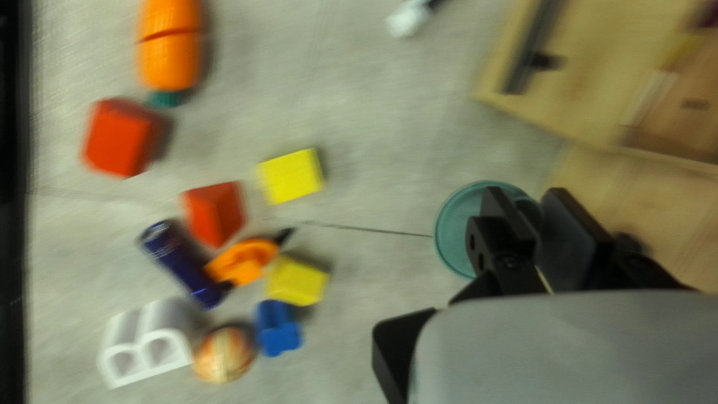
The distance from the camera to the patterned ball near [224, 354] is 36.1 centimeters.
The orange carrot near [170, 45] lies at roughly 24.0 centimeters from the camera.
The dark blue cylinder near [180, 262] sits 32.1 centimeters from the camera.
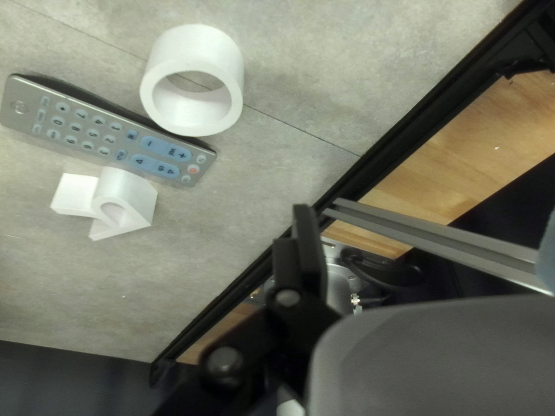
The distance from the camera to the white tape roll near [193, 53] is 25.2 centimeters.
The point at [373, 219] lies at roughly 33.1 centimeters from the camera.
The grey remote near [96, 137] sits 31.5 centimeters from the camera.
